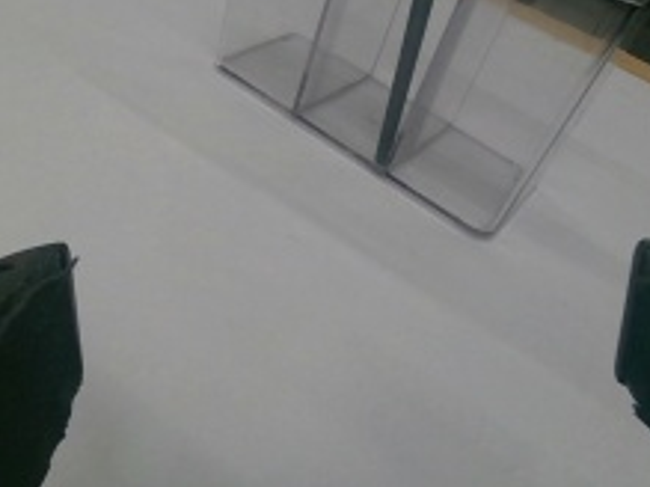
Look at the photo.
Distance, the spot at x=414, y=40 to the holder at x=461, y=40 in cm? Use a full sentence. The 3D distance between the spot at x=414, y=40 and the holder at x=461, y=40 comes to 1.6 cm.
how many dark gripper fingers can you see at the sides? two fingers
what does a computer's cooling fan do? it moves air through the computer to keep its parts from overheating.
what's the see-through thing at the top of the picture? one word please organizer
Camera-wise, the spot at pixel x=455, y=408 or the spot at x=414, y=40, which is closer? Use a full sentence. The nearer to the camera, of the spot at pixel x=455, y=408 and the spot at x=414, y=40, is the spot at pixel x=455, y=408.
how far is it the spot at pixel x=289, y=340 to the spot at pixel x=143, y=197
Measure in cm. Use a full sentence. The spot at pixel x=289, y=340 and the spot at pixel x=143, y=197 sit about 6.2 cm from each other.
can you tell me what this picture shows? a clear plastic organizer with compartments and a dark strip in it stands on a white surface, with two dark gripper fingers at the edges.
